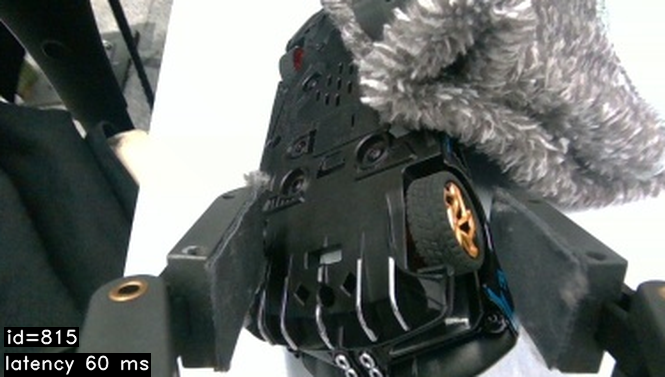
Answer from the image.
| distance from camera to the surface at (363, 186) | 82mm |
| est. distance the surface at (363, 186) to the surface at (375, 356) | 34mm |
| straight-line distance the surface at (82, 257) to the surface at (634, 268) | 254mm |
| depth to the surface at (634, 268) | 125mm |
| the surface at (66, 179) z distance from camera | 247mm |
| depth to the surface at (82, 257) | 213mm |
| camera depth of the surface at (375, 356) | 73mm |
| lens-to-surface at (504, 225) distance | 80mm |
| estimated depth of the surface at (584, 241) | 63mm |
